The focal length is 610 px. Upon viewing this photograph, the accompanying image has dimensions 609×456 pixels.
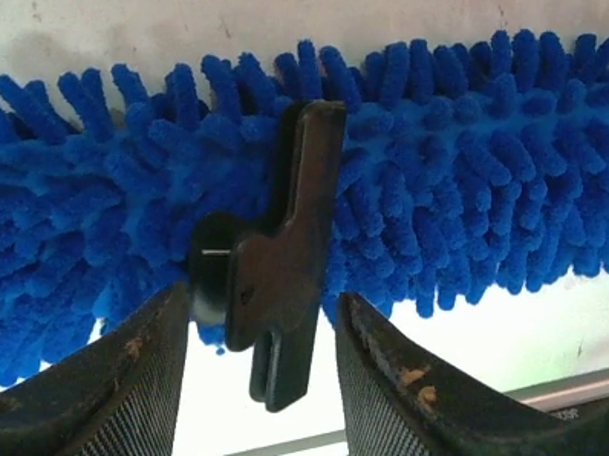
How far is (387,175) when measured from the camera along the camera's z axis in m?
0.20

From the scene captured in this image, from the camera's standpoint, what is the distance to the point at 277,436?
0.25 metres

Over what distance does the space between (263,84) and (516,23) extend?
0.352 ft

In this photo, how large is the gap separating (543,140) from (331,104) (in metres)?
0.08

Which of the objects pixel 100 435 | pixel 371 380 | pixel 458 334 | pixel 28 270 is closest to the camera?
pixel 100 435

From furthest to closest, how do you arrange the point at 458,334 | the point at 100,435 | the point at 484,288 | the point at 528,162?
the point at 458,334 → the point at 484,288 → the point at 528,162 → the point at 100,435

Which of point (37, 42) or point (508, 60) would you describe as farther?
point (508, 60)

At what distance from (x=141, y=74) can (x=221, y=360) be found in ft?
0.35

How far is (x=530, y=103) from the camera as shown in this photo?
0.686 ft

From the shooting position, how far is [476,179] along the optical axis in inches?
7.79

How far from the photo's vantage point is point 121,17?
0.606 ft

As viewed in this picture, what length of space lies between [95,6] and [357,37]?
0.09 metres

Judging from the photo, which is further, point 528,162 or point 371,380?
point 528,162

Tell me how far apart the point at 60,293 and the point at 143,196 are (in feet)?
0.12

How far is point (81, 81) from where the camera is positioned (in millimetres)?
176

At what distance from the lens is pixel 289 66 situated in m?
0.20

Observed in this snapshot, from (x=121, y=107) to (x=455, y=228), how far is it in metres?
0.11

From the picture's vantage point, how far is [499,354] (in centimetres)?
27.1

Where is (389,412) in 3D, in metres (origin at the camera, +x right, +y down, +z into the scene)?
(0.012, 0.026, 0.088)

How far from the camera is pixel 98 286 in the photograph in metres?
0.17

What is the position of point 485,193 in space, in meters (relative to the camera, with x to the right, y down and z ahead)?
(0.057, -0.011, 0.196)

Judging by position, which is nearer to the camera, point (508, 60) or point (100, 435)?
point (100, 435)

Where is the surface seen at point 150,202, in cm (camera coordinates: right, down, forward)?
(-4.4, -0.7, 17.0)
